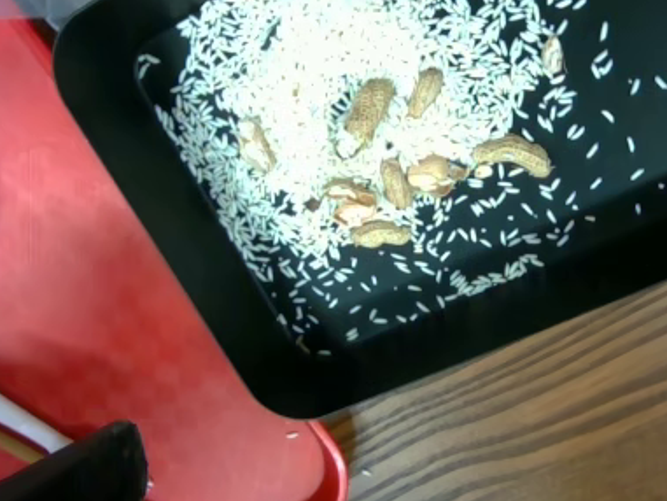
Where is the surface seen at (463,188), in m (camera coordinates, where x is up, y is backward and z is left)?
(0.027, -0.245, -0.057)

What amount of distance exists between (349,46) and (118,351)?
0.194m

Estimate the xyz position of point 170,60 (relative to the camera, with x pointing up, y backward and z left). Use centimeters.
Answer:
(8.1, -25.4, 6.8)

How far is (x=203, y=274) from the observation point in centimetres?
25.7

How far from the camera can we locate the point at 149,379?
12.30 inches

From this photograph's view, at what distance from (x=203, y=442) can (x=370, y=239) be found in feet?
0.493

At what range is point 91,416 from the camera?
0.328 meters

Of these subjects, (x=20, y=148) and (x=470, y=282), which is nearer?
(x=470, y=282)

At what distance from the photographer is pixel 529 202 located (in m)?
0.241

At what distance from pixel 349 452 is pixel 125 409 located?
0.122 metres

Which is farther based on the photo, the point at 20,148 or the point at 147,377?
the point at 147,377

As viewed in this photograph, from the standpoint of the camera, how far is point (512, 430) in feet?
0.930

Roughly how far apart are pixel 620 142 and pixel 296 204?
0.473 ft

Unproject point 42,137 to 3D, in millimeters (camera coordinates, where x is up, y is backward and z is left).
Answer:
(52, -279, 131)

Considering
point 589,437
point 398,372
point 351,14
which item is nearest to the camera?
point 351,14

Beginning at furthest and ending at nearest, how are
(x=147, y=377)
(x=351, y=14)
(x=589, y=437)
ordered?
(x=147, y=377), (x=589, y=437), (x=351, y=14)

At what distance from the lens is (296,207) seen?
0.263 metres

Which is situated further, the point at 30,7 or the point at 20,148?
the point at 20,148

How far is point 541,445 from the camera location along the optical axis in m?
0.283

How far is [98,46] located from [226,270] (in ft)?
0.343

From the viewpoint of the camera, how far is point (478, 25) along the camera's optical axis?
0.222m

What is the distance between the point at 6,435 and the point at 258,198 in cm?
20.5

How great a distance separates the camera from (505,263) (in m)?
0.253
